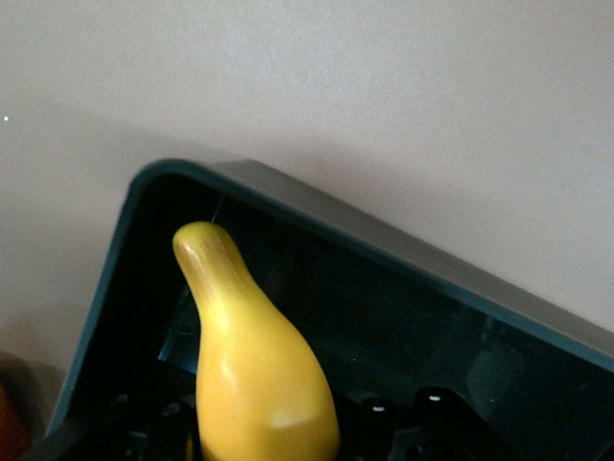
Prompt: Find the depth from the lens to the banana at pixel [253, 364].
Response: The banana at pixel [253, 364] sits about 9.6 cm away.

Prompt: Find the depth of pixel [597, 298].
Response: Pixel [597, 298] sits about 22.5 cm away.

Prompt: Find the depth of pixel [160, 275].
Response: Pixel [160, 275] sits about 16.4 cm away.

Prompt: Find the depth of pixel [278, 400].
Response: Pixel [278, 400] sits about 9.3 cm away.

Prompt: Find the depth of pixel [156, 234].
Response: Pixel [156, 234] sits about 13.9 cm away.

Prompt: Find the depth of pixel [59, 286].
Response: Pixel [59, 286] sits about 22.2 cm away.

